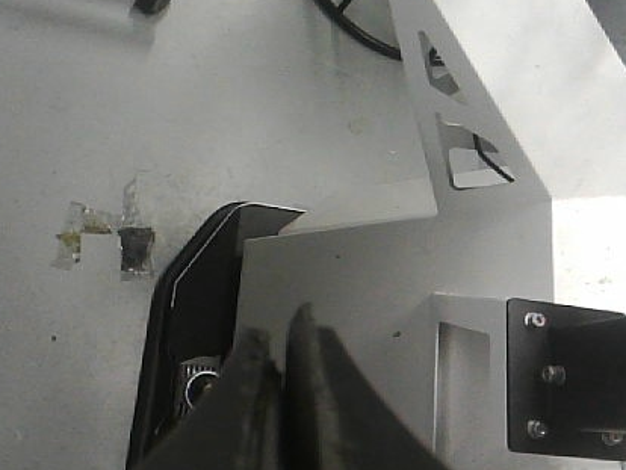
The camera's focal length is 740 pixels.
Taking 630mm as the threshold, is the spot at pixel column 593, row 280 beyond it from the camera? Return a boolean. false
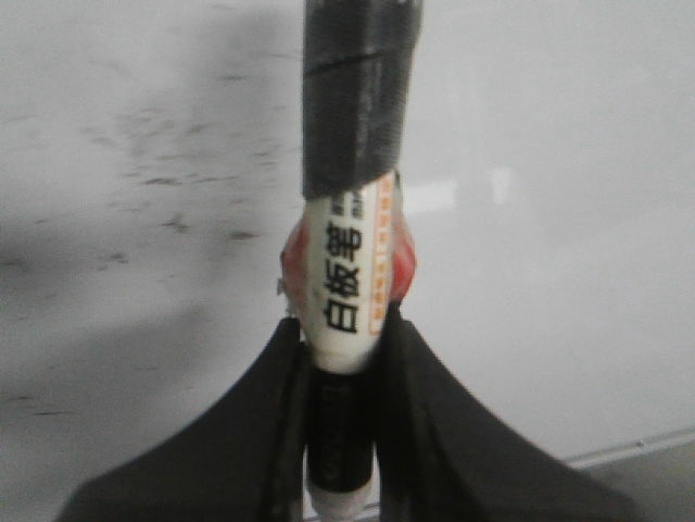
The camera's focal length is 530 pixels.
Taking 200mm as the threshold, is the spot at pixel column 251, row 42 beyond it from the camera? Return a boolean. false
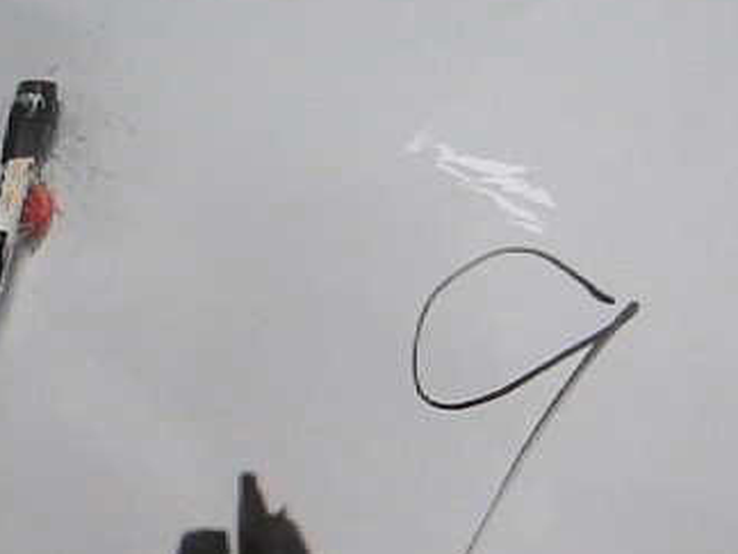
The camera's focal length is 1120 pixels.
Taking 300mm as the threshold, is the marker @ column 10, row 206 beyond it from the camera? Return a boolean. true
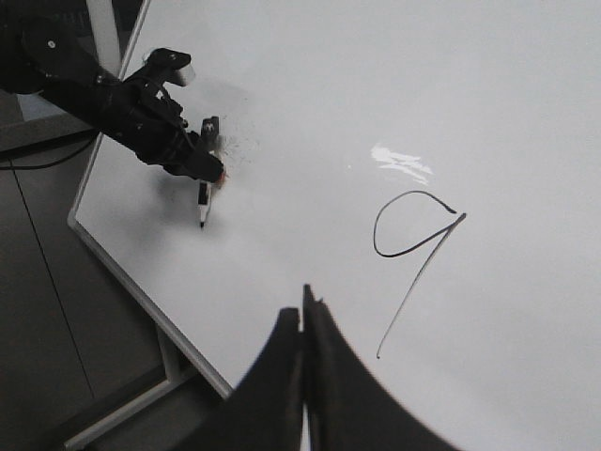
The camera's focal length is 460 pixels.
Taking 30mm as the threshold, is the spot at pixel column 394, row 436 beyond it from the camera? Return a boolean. true
